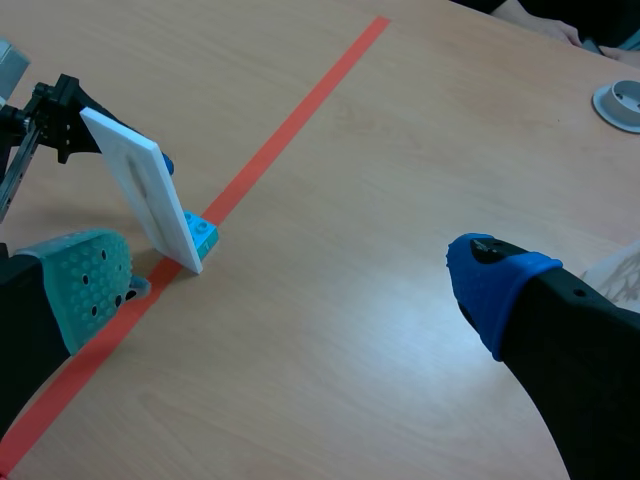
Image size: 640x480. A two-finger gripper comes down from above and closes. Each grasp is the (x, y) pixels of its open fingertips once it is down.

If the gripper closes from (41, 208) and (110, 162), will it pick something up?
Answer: No

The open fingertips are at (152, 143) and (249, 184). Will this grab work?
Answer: No

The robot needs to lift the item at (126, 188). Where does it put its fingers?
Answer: [[129, 207], [149, 129]]

